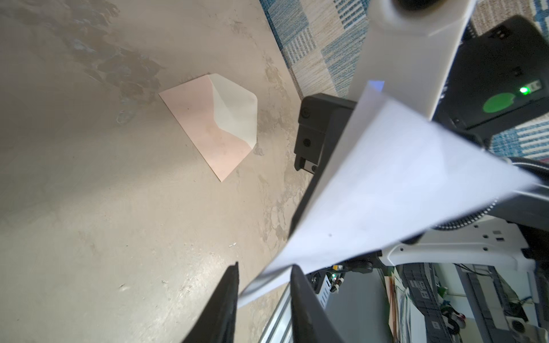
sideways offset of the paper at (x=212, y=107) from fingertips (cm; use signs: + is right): -9.1
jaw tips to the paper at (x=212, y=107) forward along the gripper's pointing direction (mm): 309
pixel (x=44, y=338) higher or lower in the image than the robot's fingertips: lower
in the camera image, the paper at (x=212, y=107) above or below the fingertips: above
